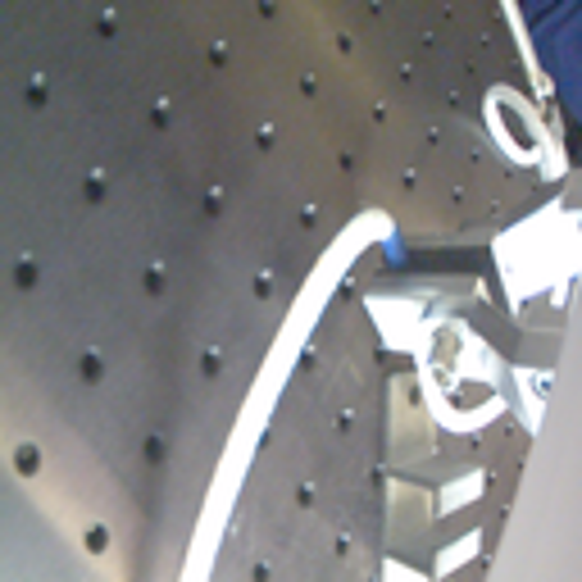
What distance is there between the spot at pixel (156, 529) and the clip at (461, 488)? Measure in cm. Answer in a sentence.
Answer:
It comes to 10.1 cm.
Pick the farther one: the clip at (461, 488) or the spot at pixel (52, 320). Answer in a sentence.
Answer:
The clip at (461, 488) is further.
Estimate how far from the lens the spot at pixel (456, 93) is. Measure in cm. Tell me briefly.
Answer:
Estimated at 20.3 cm.
From where this photo was taken, how far away is the spot at pixel (156, 529)? Measure in cm. Tell me briefly.
Answer:
Looks like 11.9 cm.
